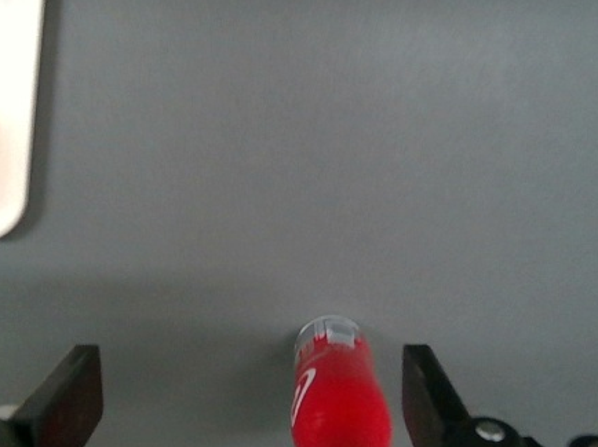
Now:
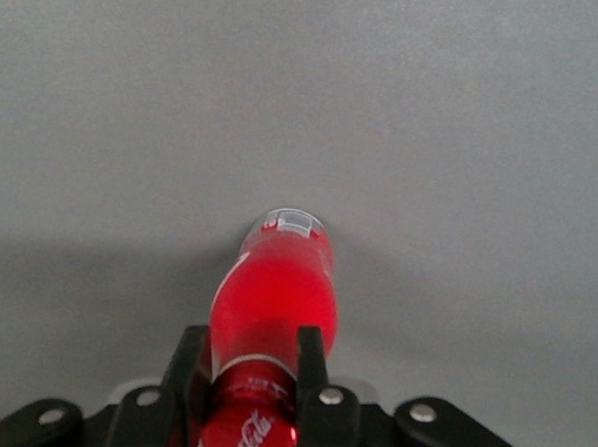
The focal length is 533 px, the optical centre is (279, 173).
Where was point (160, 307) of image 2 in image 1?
[222, 403]
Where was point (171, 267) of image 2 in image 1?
[230, 369]
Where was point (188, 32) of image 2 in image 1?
[239, 173]
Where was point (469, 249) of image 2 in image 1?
[483, 345]
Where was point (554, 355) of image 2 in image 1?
[564, 435]
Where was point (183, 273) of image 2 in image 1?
[241, 373]
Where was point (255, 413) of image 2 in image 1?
out of view
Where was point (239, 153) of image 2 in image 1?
[285, 271]
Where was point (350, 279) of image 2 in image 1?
[383, 374]
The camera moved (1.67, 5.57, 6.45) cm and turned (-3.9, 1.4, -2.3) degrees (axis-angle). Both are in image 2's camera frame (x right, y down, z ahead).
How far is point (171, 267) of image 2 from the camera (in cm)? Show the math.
Match in image 1: (230, 369)
Lens distortion: small
With the camera's turn undone = (230, 369) rotated by (3.9, -1.4, 2.3) degrees = (211, 327)
Shift in y = 327 - 267 = 60 px
Pixels from centre = 327 - 173 = 154 px
Depth = (focal length · move down - pixels from centre · move ahead) / shift = (533 · 5.57 - 154 · 6.45) / 60 = (2968.81 - 993.3) / 60 = 1975.51 / 60 = 32.9 cm
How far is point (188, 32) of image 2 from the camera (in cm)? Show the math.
Match in image 1: (239, 173)
Lens distortion: small
With the camera's turn undone = (239, 173) rotated by (3.9, -1.4, 2.3) degrees = (227, 135)
Shift in y = 135 - 32 = 103 px
Pixels from centre = 135 - 173 = -38 px
Depth = (focal length · move down - pixels from centre · move ahead) / shift = (533 · 5.57 - (-38) · 6.45) / 103 = (2968.81 - (-245.1)) / 103 = 3213.91 / 103 = 31.2 cm
